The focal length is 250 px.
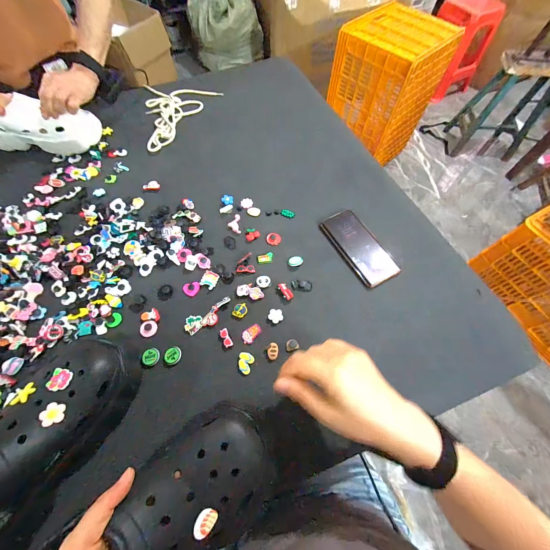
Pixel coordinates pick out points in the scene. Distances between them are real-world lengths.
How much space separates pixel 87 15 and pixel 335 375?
832 mm

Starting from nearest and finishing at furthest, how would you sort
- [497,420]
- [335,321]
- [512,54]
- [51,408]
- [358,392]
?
[358,392] → [51,408] → [335,321] → [497,420] → [512,54]

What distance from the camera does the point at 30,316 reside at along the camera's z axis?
41.2 centimetres

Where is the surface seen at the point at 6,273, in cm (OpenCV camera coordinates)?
(-48.2, -0.3, 44.5)

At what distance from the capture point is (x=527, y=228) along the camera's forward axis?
96.5 cm

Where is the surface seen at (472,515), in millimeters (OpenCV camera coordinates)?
(192, 234, 241)

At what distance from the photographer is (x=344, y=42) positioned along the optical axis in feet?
3.836

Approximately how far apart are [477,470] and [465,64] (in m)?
2.697

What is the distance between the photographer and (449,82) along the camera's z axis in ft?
6.409

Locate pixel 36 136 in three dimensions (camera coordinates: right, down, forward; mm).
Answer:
(-535, -310, 557)

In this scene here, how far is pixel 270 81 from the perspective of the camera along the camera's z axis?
2.238 feet

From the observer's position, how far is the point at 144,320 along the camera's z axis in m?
0.405

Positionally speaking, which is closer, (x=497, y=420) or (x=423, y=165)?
(x=497, y=420)

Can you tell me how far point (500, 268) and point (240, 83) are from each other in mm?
1275

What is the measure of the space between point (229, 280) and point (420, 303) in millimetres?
332

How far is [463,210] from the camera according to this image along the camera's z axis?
1.552m

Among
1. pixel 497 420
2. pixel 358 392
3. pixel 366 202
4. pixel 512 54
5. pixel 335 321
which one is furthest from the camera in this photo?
pixel 512 54

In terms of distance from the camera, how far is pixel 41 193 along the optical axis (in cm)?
53.5

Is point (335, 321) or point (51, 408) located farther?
point (335, 321)

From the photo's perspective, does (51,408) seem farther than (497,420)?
No

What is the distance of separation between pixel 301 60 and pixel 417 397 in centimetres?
214.6

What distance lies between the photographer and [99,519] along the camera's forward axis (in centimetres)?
21.1

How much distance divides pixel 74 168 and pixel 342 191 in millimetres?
605
